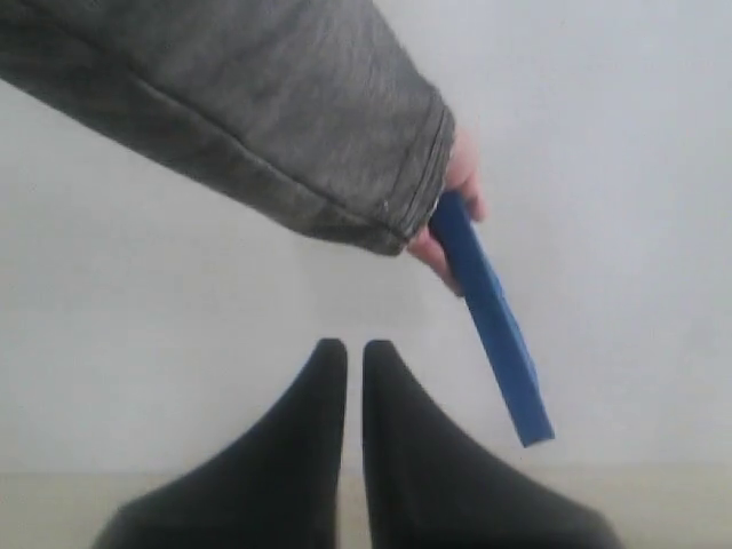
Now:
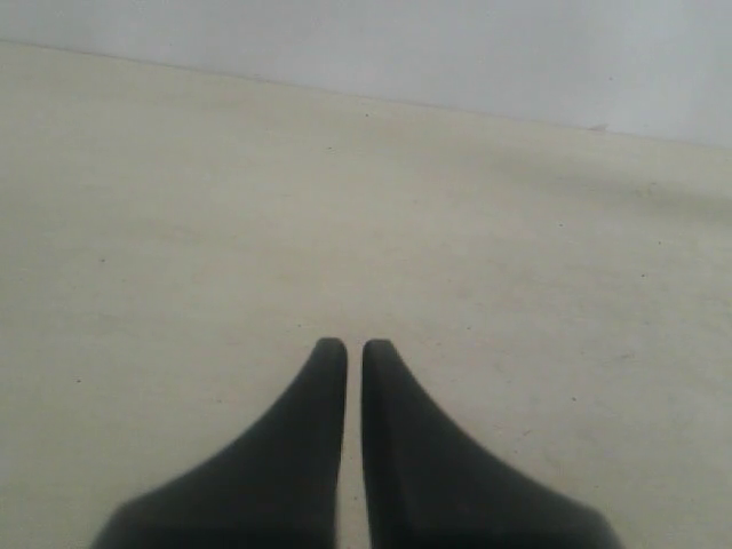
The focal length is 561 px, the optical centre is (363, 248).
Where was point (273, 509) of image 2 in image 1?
on the gripper
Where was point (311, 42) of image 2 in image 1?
hidden
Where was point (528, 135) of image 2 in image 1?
hidden
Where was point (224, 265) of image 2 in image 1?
out of view
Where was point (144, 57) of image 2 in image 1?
[158, 463]
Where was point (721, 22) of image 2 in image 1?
[661, 367]
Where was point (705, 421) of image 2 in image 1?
out of view
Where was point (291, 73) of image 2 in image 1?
hidden
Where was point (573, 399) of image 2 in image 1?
out of view
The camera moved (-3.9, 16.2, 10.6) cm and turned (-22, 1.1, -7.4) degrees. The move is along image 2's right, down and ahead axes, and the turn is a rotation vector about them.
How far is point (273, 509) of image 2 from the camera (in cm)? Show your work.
In image 1: it moves with the camera, so can't triangulate
Depth by eye ≈ 5.5 cm
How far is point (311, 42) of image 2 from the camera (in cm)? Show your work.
In image 1: hidden, so can't triangulate
Depth by eye ≈ 62.2 cm
